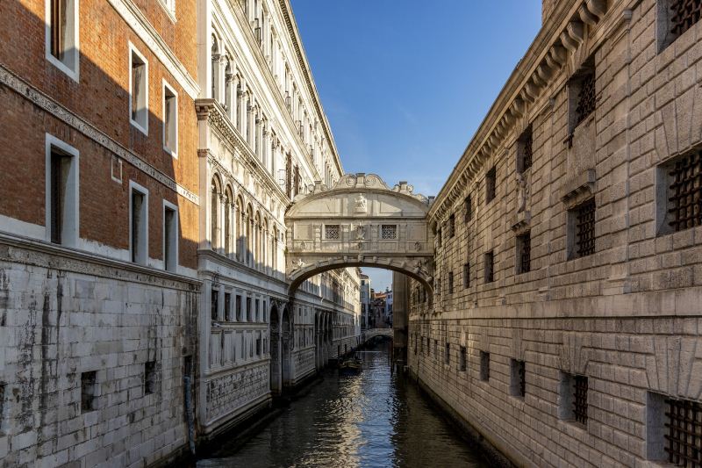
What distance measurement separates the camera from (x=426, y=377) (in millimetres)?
35125

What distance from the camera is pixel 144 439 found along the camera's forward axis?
46.8ft

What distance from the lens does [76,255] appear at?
1118cm

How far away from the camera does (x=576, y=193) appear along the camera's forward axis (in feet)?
37.6

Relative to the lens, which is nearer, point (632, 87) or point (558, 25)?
point (632, 87)

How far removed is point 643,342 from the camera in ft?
28.7

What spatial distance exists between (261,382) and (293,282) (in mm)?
7555

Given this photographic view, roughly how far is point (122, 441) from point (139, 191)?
5075 millimetres

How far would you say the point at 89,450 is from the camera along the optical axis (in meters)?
11.7

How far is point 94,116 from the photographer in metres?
12.2

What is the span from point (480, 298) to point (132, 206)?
10455mm

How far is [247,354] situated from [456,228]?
8.96 meters

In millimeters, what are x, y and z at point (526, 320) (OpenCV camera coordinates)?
(3732, 1824, 14547)

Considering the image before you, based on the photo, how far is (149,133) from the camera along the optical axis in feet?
49.8

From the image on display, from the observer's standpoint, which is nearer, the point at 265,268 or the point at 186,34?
the point at 186,34

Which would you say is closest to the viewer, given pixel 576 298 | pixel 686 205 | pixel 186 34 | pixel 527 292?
pixel 686 205

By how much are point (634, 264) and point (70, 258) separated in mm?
8540

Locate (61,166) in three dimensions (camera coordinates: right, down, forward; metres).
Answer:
(-4.83, -1.13, 11.47)

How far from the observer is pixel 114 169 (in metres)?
13.2

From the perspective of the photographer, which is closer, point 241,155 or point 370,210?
point 241,155

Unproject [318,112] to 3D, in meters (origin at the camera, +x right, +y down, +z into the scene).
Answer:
(-2.29, -8.66, 49.03)

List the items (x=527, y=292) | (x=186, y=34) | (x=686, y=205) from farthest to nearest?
(x=186, y=34), (x=527, y=292), (x=686, y=205)

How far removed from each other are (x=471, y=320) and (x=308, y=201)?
1392cm
